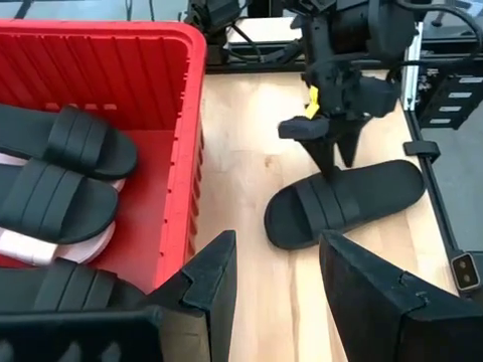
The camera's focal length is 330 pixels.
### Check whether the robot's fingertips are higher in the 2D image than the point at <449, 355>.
Yes.

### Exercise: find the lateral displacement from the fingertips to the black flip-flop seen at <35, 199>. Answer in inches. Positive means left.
11

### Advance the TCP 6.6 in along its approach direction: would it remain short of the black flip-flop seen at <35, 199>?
Yes.

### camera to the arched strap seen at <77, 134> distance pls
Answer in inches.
18

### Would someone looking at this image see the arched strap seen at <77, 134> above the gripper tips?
Yes.

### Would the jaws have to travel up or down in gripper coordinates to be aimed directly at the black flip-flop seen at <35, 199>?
down

